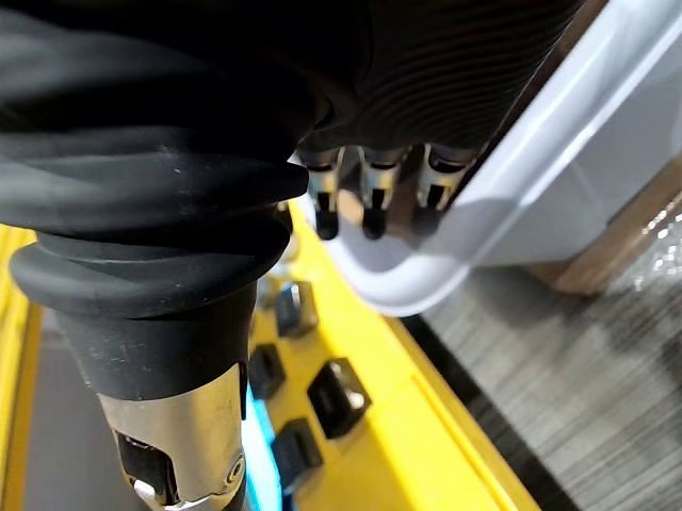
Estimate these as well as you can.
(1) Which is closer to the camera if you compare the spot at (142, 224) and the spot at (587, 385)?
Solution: the spot at (142, 224)
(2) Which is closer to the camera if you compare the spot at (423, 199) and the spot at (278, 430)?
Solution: the spot at (423, 199)
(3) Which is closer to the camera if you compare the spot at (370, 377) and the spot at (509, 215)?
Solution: the spot at (509, 215)
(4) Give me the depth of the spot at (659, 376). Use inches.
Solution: 17.8 inches
